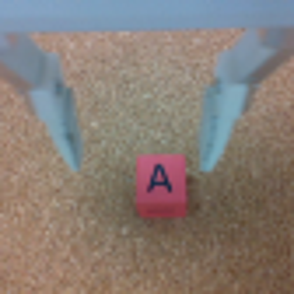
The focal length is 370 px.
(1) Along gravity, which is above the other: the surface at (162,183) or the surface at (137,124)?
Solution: The surface at (162,183)
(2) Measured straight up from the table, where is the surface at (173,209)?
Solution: About 1.8 cm
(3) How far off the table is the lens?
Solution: About 26.9 cm
